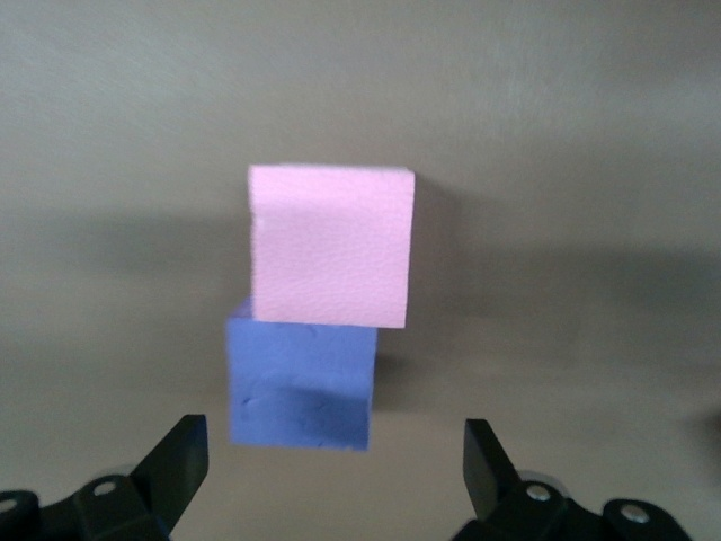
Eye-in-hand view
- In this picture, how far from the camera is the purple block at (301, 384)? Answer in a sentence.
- The estimated depth of the purple block at (301, 384) from the camera is 18.3 cm.
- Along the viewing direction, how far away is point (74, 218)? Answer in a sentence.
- Relative to the camera, point (74, 218) sits at a depth of 22.8 cm.
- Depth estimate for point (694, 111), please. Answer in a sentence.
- As far as I can tell, point (694, 111) is 20.2 cm from the camera.
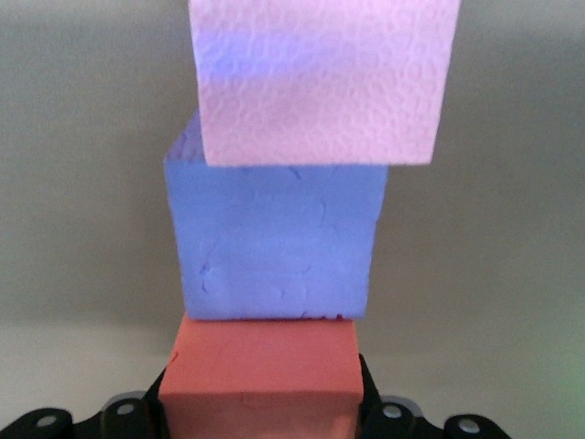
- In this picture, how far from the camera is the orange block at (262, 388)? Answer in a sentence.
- The estimated depth of the orange block at (262, 388) from the camera is 11.6 cm.
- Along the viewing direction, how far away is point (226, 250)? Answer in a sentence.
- Relative to the camera, point (226, 250) sits at a depth of 13.0 cm.
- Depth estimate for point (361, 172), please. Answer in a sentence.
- As far as I can tell, point (361, 172) is 11.7 cm from the camera.
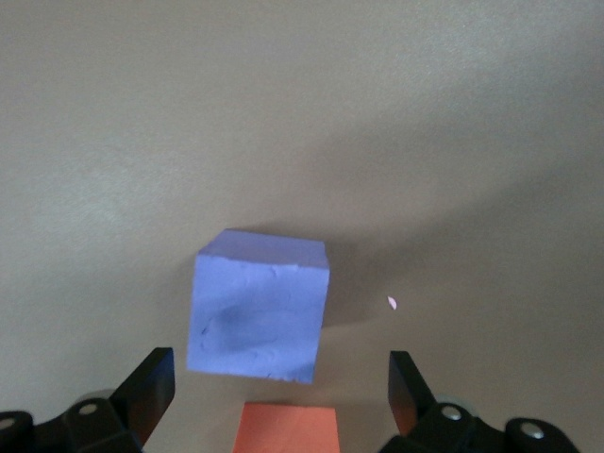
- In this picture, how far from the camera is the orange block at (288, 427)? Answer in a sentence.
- The estimated depth of the orange block at (288, 427) from the camera is 22.9 cm.
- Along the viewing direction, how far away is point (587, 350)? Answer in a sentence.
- Relative to the camera, point (587, 350) sits at a depth of 24.1 cm.
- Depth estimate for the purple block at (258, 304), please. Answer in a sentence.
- As far as I can tell, the purple block at (258, 304) is 16.8 cm from the camera.
